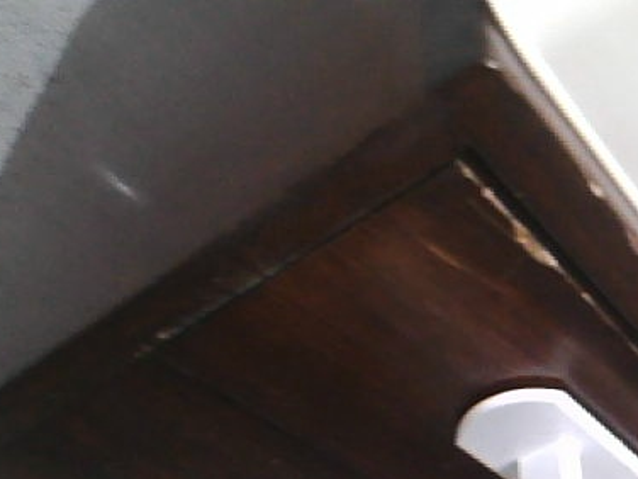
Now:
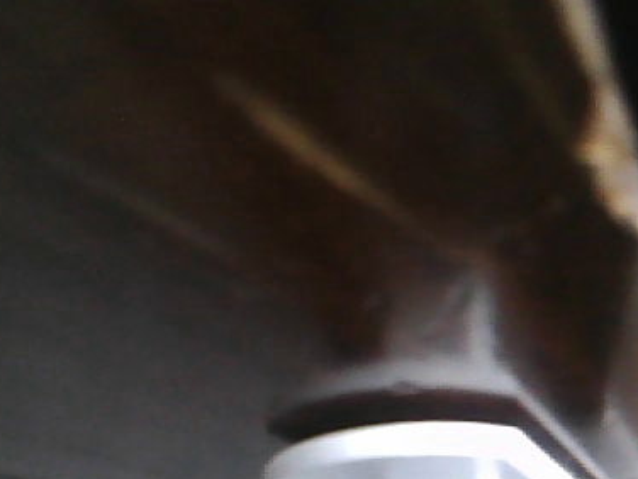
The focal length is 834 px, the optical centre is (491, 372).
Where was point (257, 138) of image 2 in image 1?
[424, 248]
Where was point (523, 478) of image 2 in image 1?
[578, 423]
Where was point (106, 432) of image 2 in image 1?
[387, 414]
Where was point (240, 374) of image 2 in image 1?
[435, 364]
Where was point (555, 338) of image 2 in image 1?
[553, 324]
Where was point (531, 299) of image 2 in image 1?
[532, 303]
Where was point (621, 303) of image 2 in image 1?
[569, 300]
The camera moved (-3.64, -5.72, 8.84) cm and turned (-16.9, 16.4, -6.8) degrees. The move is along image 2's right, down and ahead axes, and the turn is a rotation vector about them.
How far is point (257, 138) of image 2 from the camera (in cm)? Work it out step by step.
Same point in image 1: (424, 248)
Lens distortion: small
Without the rotation = (424, 248) rotated by (16.9, -16.4, 6.8) degrees = (184, -68)
Parallax in y = -68 - 138 = -206 px
Pixels from centre = -68 - 372 = -440 px
Depth = (focal length * move down - pixels from centre * move ahead) / parallax = (834 * (-5.72) - (-440) * 8.84) / (-206) = (-4770.48 - (-3889.6)) / (-206) = -880.88 / (-206) = 4.3 cm
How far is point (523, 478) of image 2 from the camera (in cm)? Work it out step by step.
Same point in image 1: (578, 423)
Lens distortion: small
Without the rotation = (578, 423) rotated by (16.9, -16.4, 6.8) degrees = (343, 167)
Parallax in y = 167 - 478 = -311 px
Pixels from centre = 167 - 372 = -205 px
Depth = (focal length * move down - pixels from centre * move ahead) / parallax = (834 * (-5.72) - (-205) * 8.84) / (-311) = (-4770.48 - (-1812.2)) / (-311) = -2958.28 / (-311) = 9.5 cm
